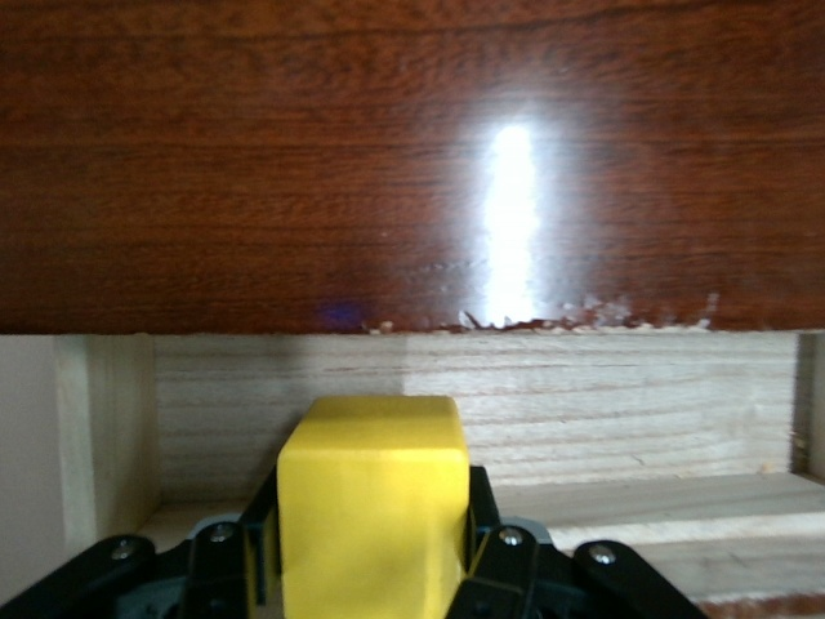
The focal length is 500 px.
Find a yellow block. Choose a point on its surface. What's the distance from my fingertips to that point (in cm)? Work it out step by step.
Where the fingertips would meet: at (382, 493), depth ≈ 16.4 cm
Yellow block: at (374, 470), depth ≈ 12.9 cm
Forward = object depth − fingertip depth = 12.9 − 16.4 = -3.5 cm
Right of the fingertips ≈ 0.0 cm
Down from the fingertips ≈ -1.9 cm
Total distance = √(forward² + right² + down²) = √((-3.5)² + 0.0² + (-1.9)²) = 4.0 cm
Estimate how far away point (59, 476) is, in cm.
21.6
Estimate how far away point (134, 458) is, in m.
0.186
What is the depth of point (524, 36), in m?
0.129
